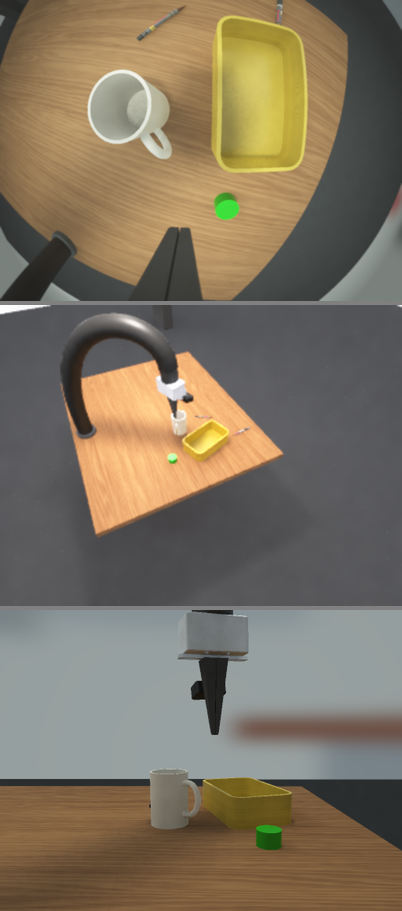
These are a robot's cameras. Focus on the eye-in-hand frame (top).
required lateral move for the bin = Right.
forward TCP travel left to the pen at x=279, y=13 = 6 inches.
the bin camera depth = 8 inches.
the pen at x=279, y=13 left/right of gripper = Right.
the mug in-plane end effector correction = 4 inches to the left / 3 inches up.
